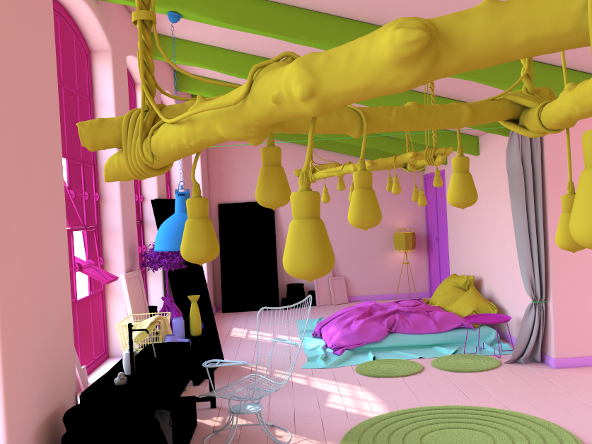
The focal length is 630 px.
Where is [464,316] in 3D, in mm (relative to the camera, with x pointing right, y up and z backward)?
(2383, -1336, -8813)

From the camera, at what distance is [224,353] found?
8.94 meters

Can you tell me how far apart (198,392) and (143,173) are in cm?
571

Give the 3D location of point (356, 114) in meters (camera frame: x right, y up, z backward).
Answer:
(0.18, 0.32, -1.85)

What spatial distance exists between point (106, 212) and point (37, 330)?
2.24m

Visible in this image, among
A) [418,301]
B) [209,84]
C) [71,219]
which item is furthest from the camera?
[418,301]

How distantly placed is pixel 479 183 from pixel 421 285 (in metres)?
4.12

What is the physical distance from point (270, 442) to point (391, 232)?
27.0 ft

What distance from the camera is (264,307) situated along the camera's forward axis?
4.87 m

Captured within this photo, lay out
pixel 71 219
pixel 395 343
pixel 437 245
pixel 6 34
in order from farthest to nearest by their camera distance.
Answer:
pixel 437 245 → pixel 395 343 → pixel 71 219 → pixel 6 34

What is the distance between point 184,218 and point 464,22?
446 cm

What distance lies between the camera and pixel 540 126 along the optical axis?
186cm

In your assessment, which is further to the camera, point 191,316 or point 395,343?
point 395,343

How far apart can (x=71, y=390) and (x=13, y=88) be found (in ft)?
6.50

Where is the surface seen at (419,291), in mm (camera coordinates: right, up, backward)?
(2605, -1465, -13125)

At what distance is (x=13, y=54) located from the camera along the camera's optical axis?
357 cm

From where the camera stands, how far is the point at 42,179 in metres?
3.89

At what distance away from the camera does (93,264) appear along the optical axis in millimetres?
5398

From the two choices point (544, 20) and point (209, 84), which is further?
point (209, 84)

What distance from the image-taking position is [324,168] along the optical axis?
287 inches

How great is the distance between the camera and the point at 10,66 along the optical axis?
353 centimetres

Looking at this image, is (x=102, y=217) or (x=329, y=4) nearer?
(x=329, y=4)

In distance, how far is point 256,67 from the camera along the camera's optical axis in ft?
3.97
